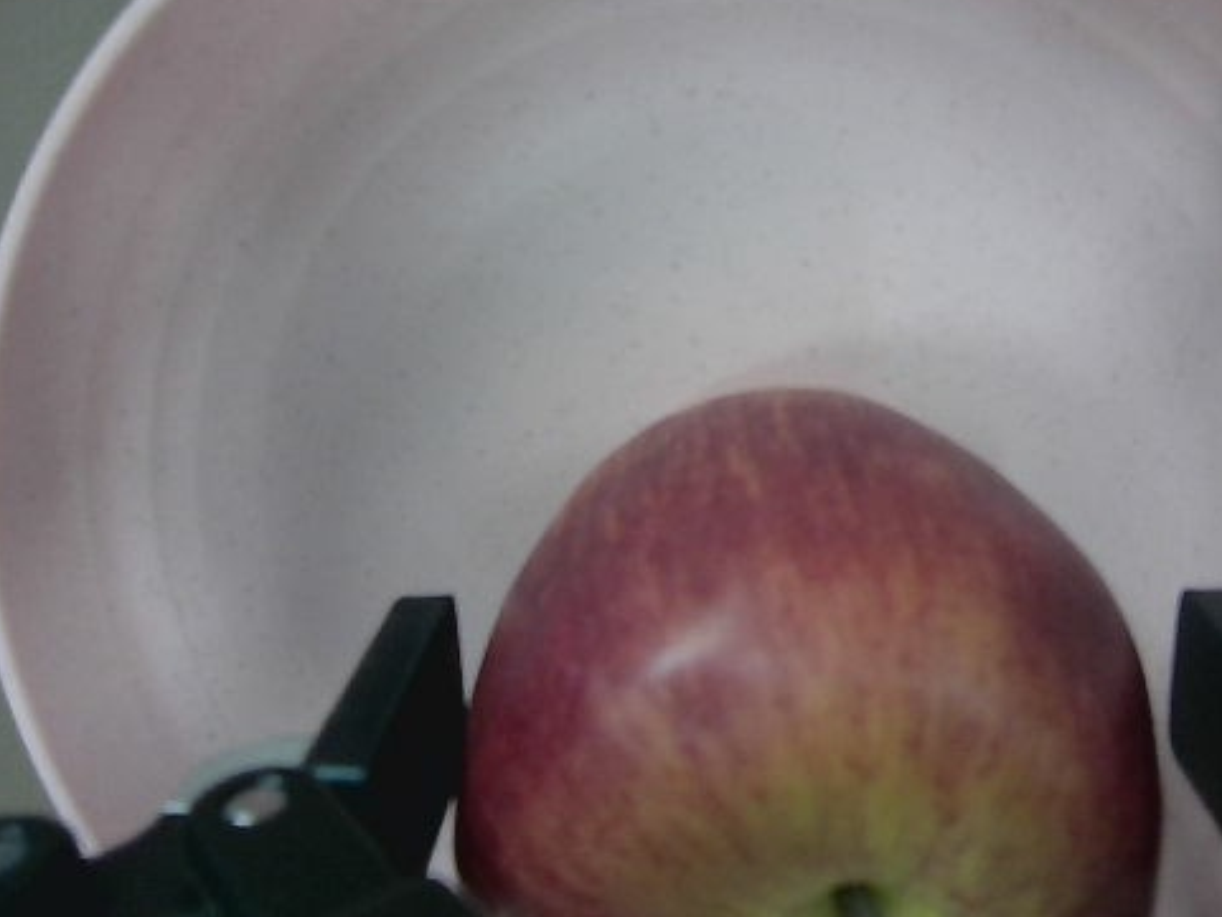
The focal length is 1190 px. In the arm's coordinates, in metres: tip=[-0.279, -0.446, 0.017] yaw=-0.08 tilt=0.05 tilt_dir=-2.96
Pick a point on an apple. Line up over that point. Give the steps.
Apple: at (811, 702)
Going straight down, the gripper lands at: (812, 632)
Error right in the picture ≈ -0.001 m
Error up in the picture ≈ 0.020 m (measured parallel to the ground, though from here the point appears below the landing spot)
Picture right, in the arm's axes = (cos(yaw), sin(yaw)) = (cos(-0.08), sin(-0.08)) = (0.997, -0.080)
Picture up, in the arm's axes = (-sin(yaw), cos(yaw)) = (0.080, 0.997)
Move = error right * picture right + error up * picture up = -0.001 * (0.997, -0.080) + 0.020 * (0.080, 0.997) = (0.001, 0.020) m
Goal = tip + move = (-0.279, -0.446) + (0.001, 0.020) = (-0.278, -0.426) m
Length of the move = sqrt(0.001^2 + 0.020^2) = 0.02002 m
Lined up to begin with (within 0.02 m)? 0.02002 >= 0.02, so no
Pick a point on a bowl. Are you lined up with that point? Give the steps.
Bowl: at (623, 82)
Going straight down, the gripper lands at: (812, 632)
Error right in the picture ≈ -0.024 m
Error up in the picture ≈ 0.072 m
Picture right, in the arm's axes = (cos(yaw), sin(yaw)) = (cos(-0.08), sin(-0.08)) = (0.997, -0.080)
Picture up, in the arm's axes = (-sin(yaw), cos(yaw)) = (0.080, 0.997)
Move = error right * picture right + error up * picture up = -0.024 * (0.997, -0.080) + 0.072 * (0.080, 0.997) = (-0.018, 0.074) m
Goal = tip + move = (-0.279, -0.446) + (-0.018, 0.074) = (-0.297, -0.372) m
Length of the move = sqrt((-0.018)^2 + 0.074^2) = 0.076 m
Lined up (within 0.02 m)? 0.076 >= 0.02, so no
